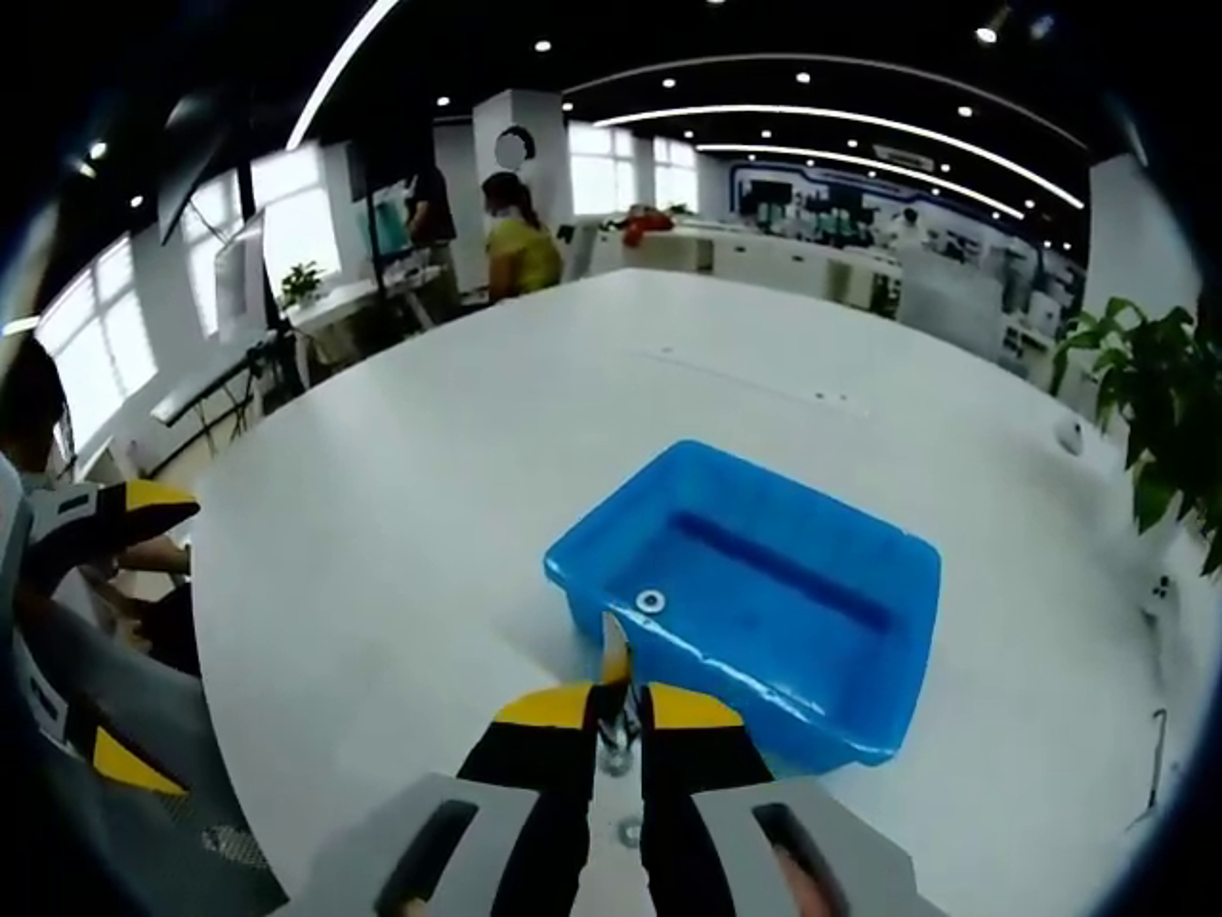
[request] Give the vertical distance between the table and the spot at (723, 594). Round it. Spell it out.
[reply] Zero centimetres
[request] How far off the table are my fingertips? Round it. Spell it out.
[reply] Six centimetres
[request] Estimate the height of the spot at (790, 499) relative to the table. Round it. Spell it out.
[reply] Five centimetres
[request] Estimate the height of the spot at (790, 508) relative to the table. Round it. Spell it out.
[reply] Four centimetres
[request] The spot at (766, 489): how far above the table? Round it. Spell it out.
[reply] Five centimetres
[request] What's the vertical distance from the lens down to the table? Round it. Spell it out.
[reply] Nineteen centimetres
